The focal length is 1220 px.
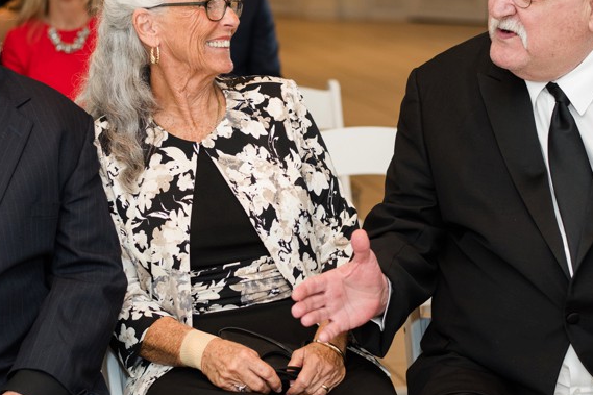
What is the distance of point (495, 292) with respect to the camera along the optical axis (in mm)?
2679

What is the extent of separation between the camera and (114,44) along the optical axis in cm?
307

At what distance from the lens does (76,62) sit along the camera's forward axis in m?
4.81

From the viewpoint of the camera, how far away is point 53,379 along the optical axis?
2.49 m

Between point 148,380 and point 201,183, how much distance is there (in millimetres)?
488

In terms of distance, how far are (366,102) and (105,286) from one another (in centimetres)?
760

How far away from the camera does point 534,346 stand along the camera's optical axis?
262cm

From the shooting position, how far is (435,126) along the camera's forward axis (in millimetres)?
2787

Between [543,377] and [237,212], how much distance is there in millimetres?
798

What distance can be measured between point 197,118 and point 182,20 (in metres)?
0.24

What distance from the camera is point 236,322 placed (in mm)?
2835

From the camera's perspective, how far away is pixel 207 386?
2654 mm

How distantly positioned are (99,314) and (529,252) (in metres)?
0.92

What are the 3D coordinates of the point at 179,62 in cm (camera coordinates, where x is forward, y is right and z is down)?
(300, -29, -33)

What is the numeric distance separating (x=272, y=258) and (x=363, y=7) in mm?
14775

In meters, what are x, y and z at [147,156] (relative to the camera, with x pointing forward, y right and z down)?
(2.94, -0.36, -0.10)

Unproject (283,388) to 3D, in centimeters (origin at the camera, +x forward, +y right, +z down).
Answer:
(265, -3, 41)

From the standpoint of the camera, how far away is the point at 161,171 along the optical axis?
2914mm
